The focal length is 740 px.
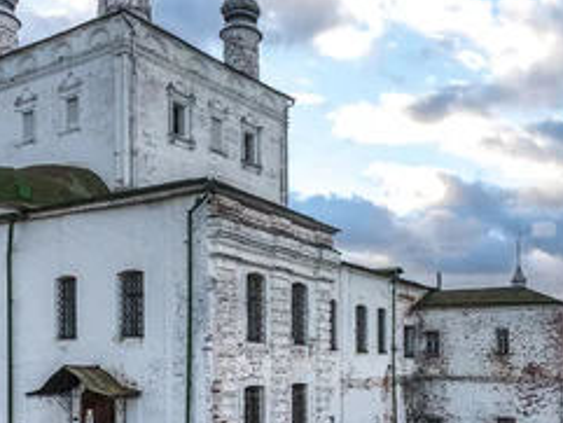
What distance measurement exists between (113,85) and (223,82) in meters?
4.78

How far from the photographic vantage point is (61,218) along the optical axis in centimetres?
1887

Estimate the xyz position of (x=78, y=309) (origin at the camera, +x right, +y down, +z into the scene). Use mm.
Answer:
(-4729, 2351, 18248)

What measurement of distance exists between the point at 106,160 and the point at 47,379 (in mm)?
7516

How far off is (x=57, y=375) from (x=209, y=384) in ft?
12.1

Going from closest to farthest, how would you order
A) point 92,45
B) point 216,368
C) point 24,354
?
point 216,368 → point 24,354 → point 92,45

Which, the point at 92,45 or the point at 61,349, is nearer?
the point at 61,349

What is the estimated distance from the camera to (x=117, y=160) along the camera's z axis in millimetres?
23061

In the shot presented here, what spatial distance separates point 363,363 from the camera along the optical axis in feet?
83.3

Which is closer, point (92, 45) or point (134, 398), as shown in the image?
point (134, 398)

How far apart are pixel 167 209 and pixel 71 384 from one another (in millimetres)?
4665

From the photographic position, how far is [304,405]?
65.0 feet

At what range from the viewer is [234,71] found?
90.6 feet

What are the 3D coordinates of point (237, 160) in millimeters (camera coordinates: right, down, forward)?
(-1525, -1839, 27532)

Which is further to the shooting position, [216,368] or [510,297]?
[510,297]

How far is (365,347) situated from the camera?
25.8 m

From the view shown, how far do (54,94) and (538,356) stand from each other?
19.1 metres

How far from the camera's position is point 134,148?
76.7 ft

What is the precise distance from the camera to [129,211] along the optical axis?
17.7 meters

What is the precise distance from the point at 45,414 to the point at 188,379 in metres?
4.55

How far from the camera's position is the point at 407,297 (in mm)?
29104

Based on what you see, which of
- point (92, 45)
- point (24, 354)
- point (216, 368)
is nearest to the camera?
point (216, 368)

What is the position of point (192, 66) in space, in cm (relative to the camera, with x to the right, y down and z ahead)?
(-289, -486, 2589)
